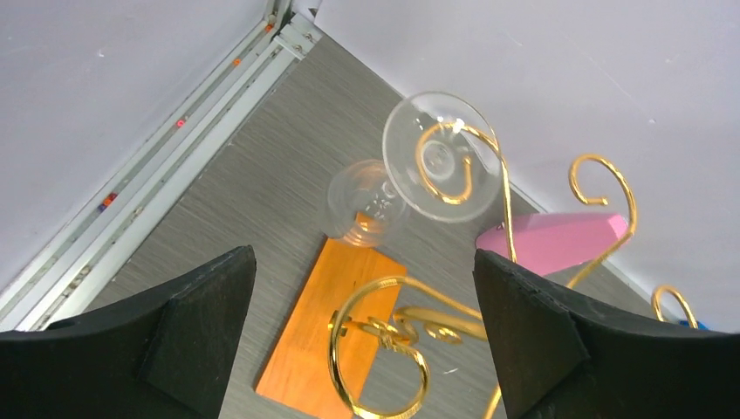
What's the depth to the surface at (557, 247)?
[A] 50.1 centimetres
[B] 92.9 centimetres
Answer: A
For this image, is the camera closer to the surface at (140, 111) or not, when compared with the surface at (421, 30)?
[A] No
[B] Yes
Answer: B
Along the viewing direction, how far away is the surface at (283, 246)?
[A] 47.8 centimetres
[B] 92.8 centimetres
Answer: A
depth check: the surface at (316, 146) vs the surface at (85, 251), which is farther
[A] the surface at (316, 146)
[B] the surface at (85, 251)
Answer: A
